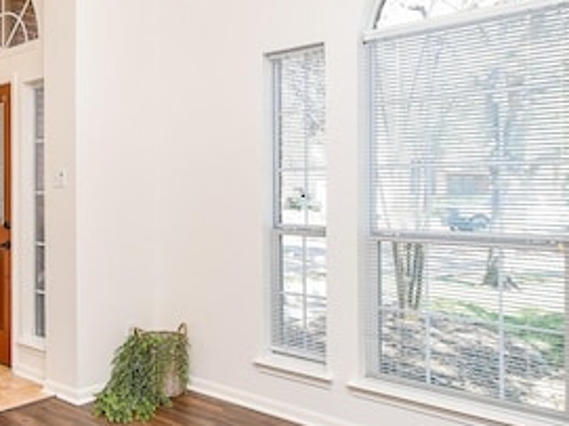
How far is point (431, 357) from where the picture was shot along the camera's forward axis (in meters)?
3.56

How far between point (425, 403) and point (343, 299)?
658mm

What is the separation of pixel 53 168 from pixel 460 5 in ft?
8.55

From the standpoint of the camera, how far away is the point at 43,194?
4.35m

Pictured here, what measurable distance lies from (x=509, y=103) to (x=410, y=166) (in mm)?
551

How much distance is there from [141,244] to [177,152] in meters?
0.70

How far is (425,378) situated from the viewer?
3583 mm

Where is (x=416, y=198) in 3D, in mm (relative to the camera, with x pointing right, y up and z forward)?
(658, 85, 3537)

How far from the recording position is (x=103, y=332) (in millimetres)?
4057

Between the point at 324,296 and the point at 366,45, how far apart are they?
1473 mm

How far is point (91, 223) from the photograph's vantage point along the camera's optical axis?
12.9 feet

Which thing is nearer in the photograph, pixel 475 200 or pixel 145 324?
pixel 475 200

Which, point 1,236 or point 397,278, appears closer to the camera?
point 397,278

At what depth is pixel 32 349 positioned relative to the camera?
14.2 ft

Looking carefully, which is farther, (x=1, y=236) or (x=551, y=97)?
(x=1, y=236)

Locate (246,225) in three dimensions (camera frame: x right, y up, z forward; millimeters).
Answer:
(-266, -77, 4025)

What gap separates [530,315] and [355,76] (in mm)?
1474

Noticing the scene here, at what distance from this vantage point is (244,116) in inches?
157

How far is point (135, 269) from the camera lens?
4261 mm

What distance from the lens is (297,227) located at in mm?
3926

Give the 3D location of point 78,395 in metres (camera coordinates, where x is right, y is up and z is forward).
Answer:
(-1.35, -1.20, 3.89)
